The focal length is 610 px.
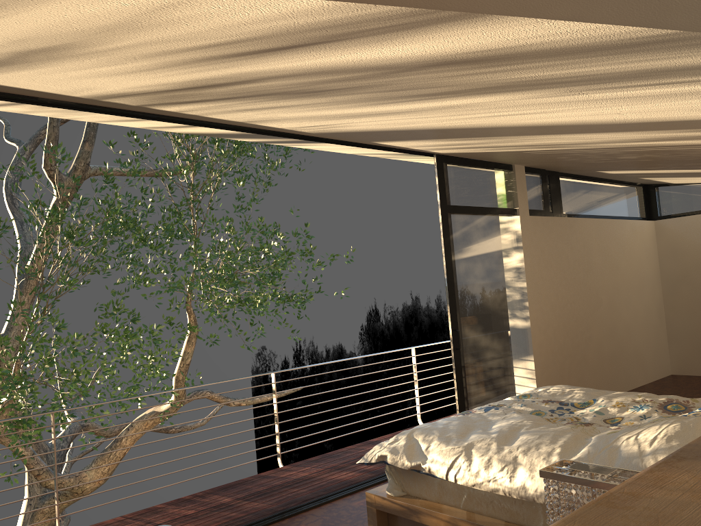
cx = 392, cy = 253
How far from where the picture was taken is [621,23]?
1749 millimetres

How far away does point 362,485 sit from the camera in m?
4.30

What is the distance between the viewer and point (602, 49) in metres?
2.00

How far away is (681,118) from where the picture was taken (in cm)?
321

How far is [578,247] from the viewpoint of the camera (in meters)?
6.47

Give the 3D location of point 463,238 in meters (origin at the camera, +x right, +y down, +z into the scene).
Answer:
(0.61, -0.13, 5.24)

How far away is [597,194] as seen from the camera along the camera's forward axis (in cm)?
708

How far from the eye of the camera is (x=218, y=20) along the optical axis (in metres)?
1.80

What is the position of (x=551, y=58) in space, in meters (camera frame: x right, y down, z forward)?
(0.56, -0.69, 2.12)

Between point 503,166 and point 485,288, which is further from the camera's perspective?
point 503,166

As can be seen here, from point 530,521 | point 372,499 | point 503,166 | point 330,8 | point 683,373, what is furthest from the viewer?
point 683,373

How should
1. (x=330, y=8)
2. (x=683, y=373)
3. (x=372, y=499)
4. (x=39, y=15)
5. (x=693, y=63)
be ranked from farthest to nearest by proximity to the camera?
(x=683, y=373), (x=372, y=499), (x=693, y=63), (x=39, y=15), (x=330, y=8)

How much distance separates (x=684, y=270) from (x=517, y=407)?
490 centimetres

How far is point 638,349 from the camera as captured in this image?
23.5ft

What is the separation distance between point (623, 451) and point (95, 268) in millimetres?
6888

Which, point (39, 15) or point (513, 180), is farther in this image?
point (513, 180)

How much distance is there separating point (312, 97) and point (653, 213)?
629 centimetres

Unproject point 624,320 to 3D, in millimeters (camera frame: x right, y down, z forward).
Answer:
(2685, 775, 7010)

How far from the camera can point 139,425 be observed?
10.4 meters

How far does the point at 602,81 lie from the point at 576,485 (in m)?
1.62

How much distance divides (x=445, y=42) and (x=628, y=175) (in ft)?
17.6

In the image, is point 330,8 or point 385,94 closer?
point 330,8

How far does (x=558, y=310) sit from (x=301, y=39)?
474cm
